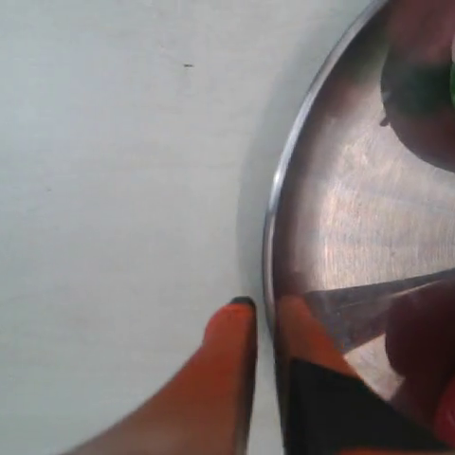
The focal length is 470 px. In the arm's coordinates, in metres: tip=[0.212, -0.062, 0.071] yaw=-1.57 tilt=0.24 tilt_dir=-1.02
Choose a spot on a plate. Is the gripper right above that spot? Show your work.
Plate: pixel (360, 218)
Where the gripper would land: (232, 246)
Offset right in the picture ≈ 0.046 m
Offset up in the picture ≈ 0.014 m
Picture right, in the arm's axes = (cos(yaw), sin(yaw)) = (cos(-1.57), sin(-1.57)) = (0.001, -1.000)
Picture up, in the arm's axes = (-sin(yaw), cos(yaw)) = (1.000, 0.001)
Move = offset right × picture right + offset up × picture up = 0.046 × (0.001, -1.000) + 0.014 × (1.000, 0.001) = (0.014, -0.046) m
Goal = tip + move = (0.212, -0.062) + (0.014, -0.046) = (0.226, -0.108) m
Distance to move = √(0.014² + (-0.046)²) = 0.048 m
Lined up (within 0.02 m)? 0.048 ≥ 0.02, so no
